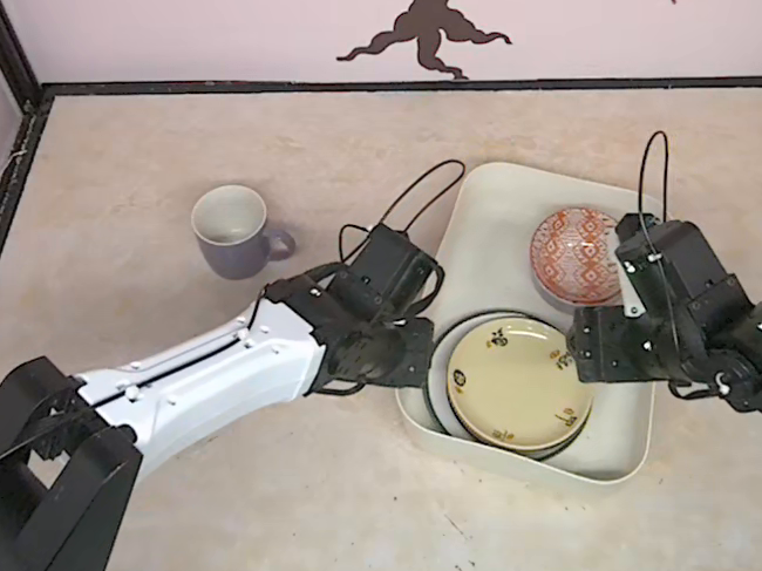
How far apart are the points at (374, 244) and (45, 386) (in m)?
0.299
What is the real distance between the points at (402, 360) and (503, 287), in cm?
24.7
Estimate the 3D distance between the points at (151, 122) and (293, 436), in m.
0.506
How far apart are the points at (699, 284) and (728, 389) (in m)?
0.081
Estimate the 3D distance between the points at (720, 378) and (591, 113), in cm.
65.9
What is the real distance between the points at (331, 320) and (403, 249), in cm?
9.6
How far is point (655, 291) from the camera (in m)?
0.647
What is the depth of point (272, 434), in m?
0.914
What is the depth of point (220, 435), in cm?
91.3
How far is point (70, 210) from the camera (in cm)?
110.2
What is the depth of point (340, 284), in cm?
70.0
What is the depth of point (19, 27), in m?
1.183
